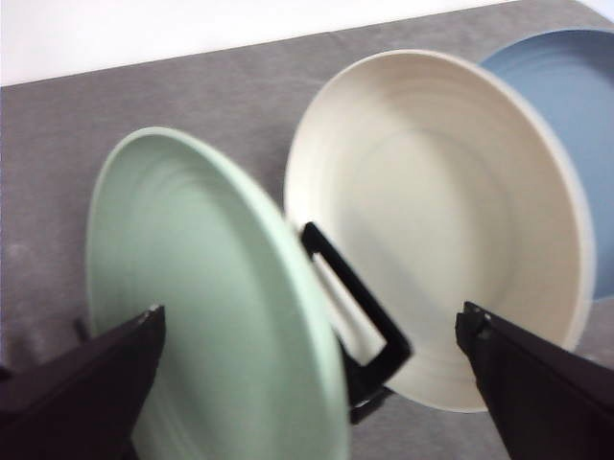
1. How far does the hand have to reach forward to get level with the green plate seen at (200, 297)?
about 7.6 centimetres
2. How much lateral travel brings the tool tip in line with the green plate seen at (200, 297)?
left by 5.6 centimetres
